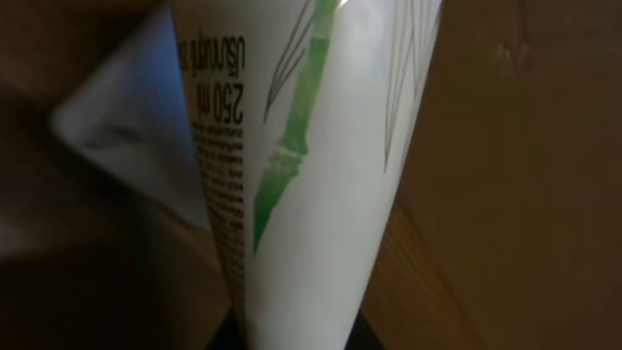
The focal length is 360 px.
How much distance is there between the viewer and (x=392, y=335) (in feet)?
1.01

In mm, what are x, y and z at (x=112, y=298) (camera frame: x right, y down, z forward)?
(-83, 51, 146)

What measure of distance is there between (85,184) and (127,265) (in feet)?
0.13

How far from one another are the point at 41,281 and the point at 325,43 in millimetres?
139

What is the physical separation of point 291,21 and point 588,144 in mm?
254

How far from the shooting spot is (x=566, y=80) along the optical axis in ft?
0.70

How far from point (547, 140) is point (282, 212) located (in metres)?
0.25

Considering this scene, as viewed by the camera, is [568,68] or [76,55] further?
[568,68]

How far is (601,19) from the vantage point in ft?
0.61

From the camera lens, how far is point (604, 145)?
230mm

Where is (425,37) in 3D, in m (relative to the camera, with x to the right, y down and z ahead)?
(0.020, -0.024, 0.063)

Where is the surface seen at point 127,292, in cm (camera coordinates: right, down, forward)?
(-7.9, 5.1, 15.0)

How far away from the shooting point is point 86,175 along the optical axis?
141mm

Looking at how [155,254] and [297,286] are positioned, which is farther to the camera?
[155,254]

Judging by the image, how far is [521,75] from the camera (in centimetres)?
22.1

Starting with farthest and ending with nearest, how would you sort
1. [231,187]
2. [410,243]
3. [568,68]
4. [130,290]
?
[410,243] > [568,68] > [130,290] > [231,187]

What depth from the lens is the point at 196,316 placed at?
174 millimetres

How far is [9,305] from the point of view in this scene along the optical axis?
12.0 centimetres

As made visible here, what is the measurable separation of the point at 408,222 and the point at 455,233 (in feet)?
0.14

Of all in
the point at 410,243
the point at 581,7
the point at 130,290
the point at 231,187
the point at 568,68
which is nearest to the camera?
the point at 231,187

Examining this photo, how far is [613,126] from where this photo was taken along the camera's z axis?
220 millimetres

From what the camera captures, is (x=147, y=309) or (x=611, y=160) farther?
(x=611, y=160)

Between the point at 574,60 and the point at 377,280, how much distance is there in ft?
0.65
